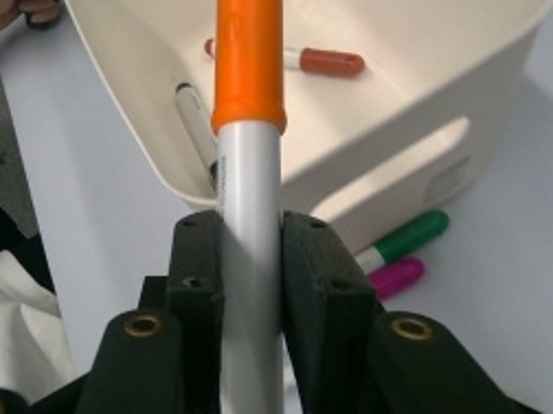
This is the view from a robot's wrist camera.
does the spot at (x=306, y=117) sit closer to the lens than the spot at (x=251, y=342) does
nope
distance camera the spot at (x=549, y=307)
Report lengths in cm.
28.7 centimeters
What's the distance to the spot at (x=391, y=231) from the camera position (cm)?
30.8 centimeters
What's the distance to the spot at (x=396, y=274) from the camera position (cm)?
29.8 centimeters
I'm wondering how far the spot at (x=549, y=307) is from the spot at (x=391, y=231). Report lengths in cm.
9.1 centimeters
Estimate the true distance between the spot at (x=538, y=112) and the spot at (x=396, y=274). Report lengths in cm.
14.6 centimeters
